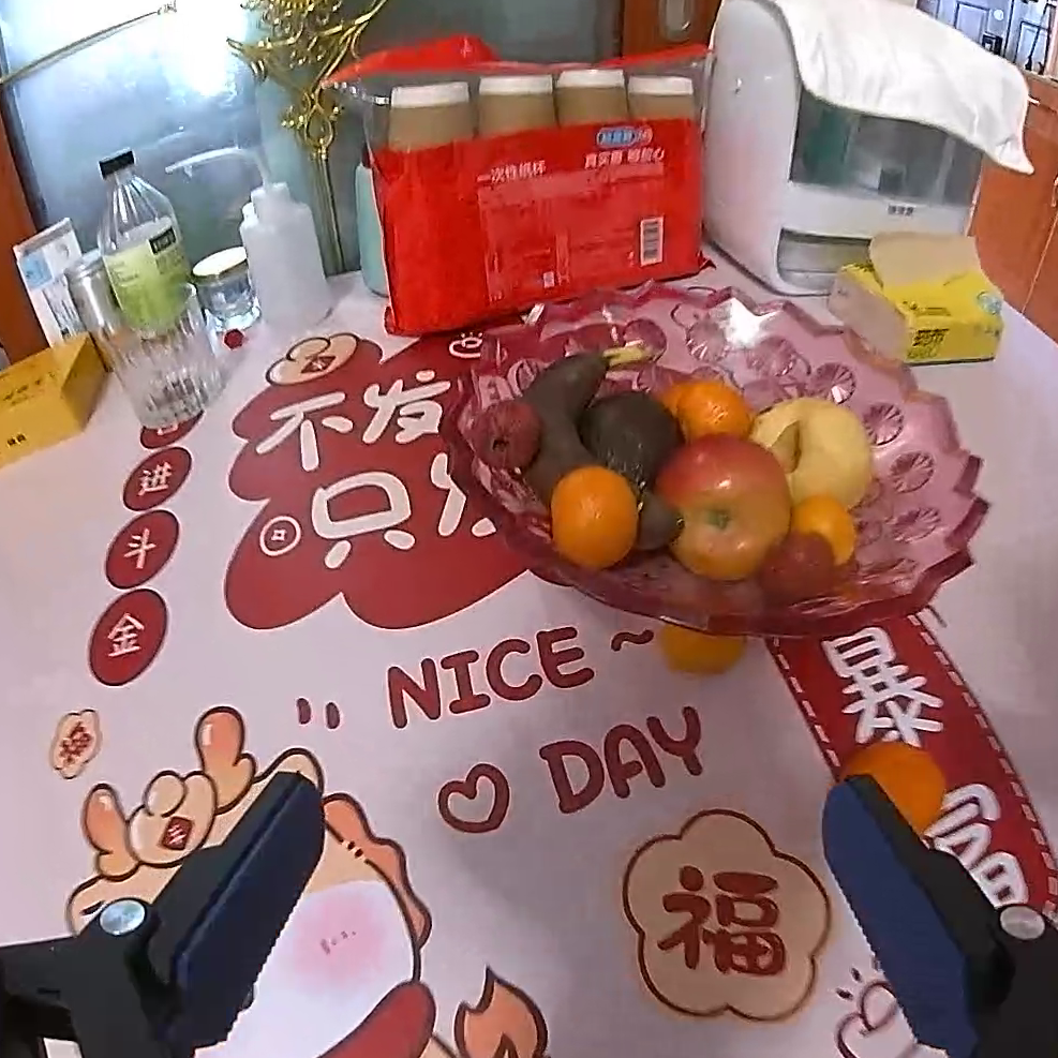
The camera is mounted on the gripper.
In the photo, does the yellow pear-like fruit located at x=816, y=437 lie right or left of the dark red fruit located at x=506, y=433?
right

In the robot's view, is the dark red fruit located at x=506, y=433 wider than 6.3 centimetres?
no

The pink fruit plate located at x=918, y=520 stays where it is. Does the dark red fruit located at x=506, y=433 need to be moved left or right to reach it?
right

